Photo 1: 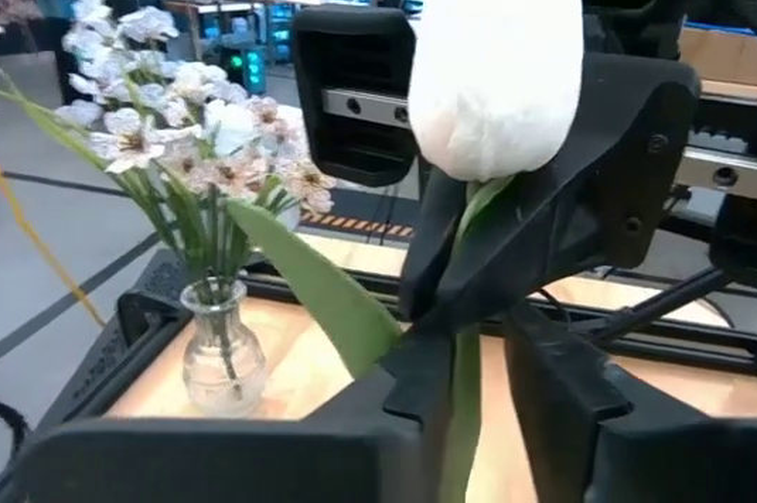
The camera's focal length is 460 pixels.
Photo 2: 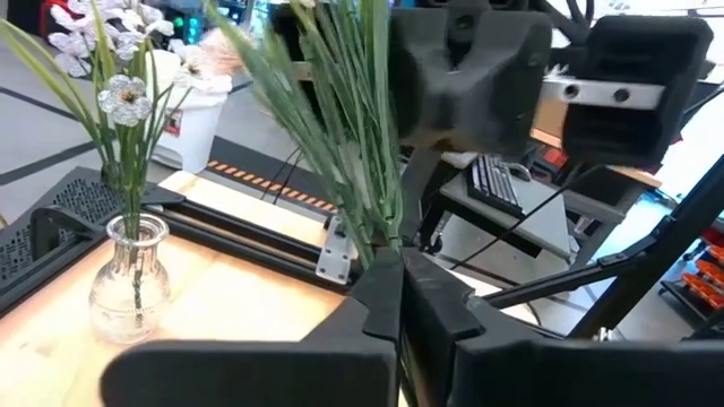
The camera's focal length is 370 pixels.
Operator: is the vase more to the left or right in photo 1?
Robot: Left.
